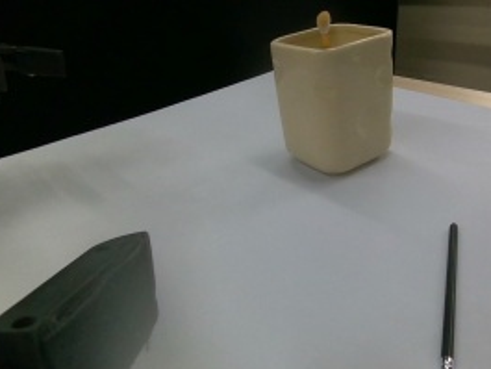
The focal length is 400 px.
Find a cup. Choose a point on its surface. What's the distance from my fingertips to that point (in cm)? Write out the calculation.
Where the fingertips would meet: pixel (338, 243), depth ≈ 11.2 cm
Cup: pixel (332, 80), depth ≈ 30.7 cm
Ahead = object depth - fingertip depth = 30.7 - 11.2 = 19.5 cm
Right of the fingertips ≈ 1.1 cm
Down from the fingertips ≈ -11.2 cm
Distance = √(ahead² + right² + down²) = √(19.5² + 1.1² + (-11.2)²) = 22.5 cm
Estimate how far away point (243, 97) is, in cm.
57.9
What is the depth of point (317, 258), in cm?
27.3
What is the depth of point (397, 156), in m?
0.38
